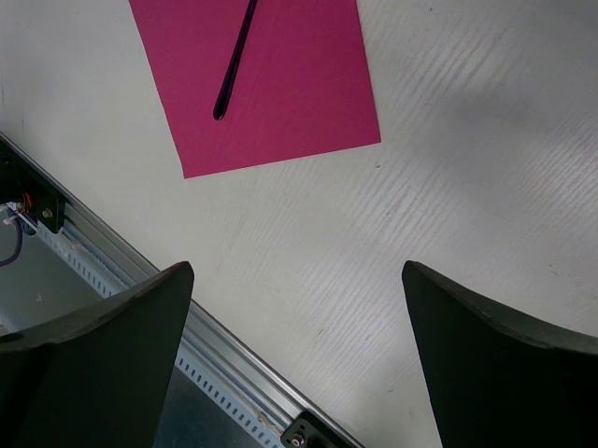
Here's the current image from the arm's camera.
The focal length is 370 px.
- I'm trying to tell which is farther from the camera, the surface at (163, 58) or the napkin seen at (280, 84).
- the surface at (163, 58)
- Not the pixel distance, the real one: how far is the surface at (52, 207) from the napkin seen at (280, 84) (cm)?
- around 39.3 cm
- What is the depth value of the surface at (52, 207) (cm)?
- around 48.9 cm
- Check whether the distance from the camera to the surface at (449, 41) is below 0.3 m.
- yes
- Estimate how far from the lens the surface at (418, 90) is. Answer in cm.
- around 23.5 cm
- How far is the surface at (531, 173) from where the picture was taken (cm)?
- around 22.1 cm
